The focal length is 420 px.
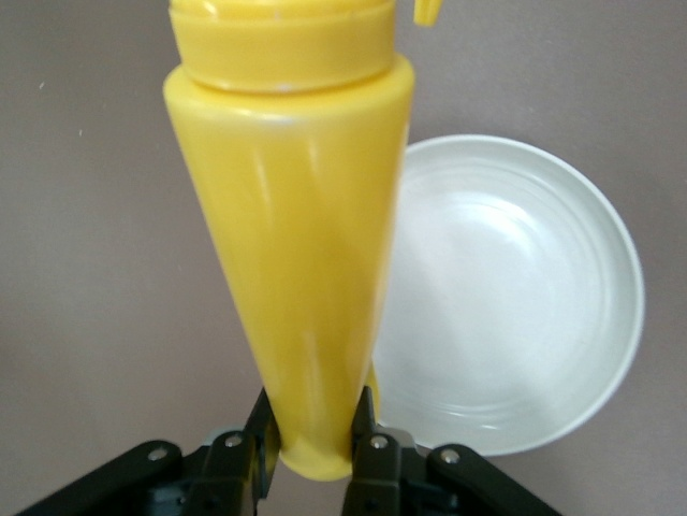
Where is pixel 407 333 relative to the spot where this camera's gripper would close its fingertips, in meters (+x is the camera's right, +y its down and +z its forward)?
(0.053, -0.009, 0.124)

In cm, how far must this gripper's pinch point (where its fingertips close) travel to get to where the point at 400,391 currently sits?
13.5

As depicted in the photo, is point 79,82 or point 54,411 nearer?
point 79,82

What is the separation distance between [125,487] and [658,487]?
0.304m

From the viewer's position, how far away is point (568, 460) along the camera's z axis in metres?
0.268

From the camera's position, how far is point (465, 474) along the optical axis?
0.101 metres

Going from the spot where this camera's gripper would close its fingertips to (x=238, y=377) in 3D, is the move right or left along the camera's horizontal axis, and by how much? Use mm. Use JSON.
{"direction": "left", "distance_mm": 76}

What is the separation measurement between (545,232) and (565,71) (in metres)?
0.100

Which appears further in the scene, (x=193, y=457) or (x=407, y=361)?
(x=407, y=361)

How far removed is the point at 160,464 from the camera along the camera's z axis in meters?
0.105

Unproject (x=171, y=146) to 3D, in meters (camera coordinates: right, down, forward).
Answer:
(-0.144, -0.093, 0.340)

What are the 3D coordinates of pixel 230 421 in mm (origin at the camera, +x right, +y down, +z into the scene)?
(-96, 134, 342)

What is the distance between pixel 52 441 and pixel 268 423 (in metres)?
0.396

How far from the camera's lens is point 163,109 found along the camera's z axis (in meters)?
0.340

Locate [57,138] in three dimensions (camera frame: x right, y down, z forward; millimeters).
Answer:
(-262, -110, 374)

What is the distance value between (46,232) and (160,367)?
6.70 inches

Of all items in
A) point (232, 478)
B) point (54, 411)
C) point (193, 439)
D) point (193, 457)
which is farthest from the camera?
point (54, 411)

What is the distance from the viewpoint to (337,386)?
107 mm

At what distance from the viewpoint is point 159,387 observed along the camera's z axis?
0.360 m

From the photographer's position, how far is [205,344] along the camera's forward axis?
1.128ft

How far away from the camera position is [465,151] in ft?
0.830

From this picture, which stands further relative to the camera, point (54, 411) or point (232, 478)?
point (54, 411)

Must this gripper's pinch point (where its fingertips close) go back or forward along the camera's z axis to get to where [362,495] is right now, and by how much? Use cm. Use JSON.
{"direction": "back", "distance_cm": 7.5}

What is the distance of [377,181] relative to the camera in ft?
0.248

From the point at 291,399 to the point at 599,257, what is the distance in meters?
0.213

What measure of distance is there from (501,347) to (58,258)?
0.390 meters

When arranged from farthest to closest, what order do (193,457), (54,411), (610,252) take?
(54,411), (610,252), (193,457)
